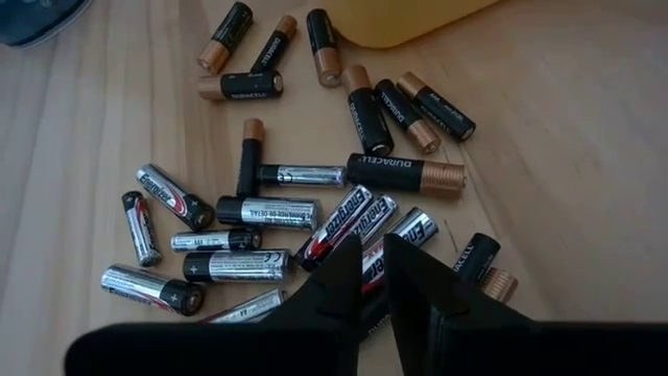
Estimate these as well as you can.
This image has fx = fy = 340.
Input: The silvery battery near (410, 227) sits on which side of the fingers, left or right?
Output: The silvery battery near (410, 227)? right.
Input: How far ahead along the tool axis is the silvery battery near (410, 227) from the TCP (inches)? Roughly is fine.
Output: Approx. 1 inch.
